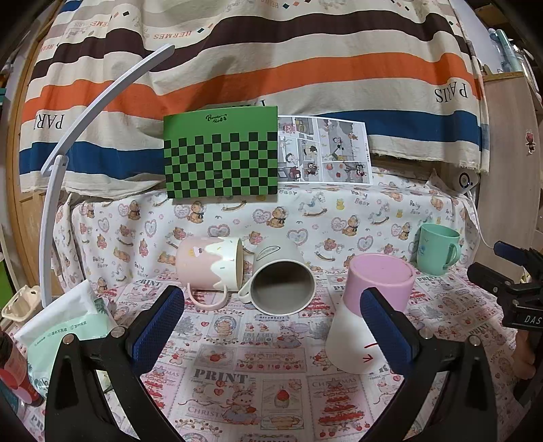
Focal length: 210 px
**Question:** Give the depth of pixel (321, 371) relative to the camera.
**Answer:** That's 168mm.

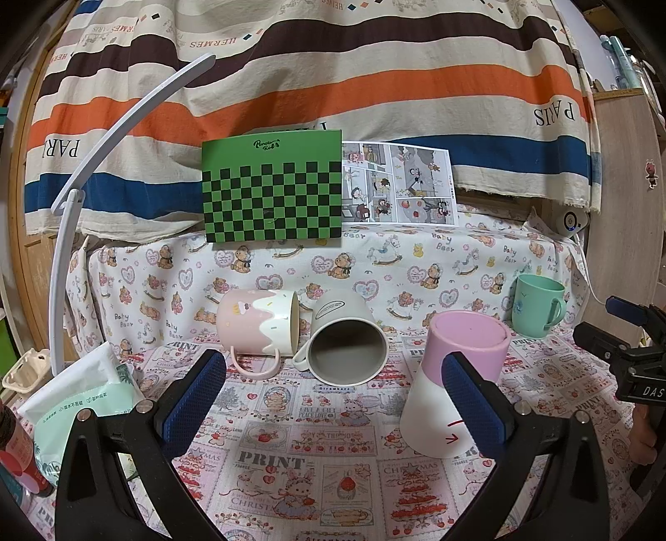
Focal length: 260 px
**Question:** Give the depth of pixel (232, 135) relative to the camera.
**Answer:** That's 327mm.

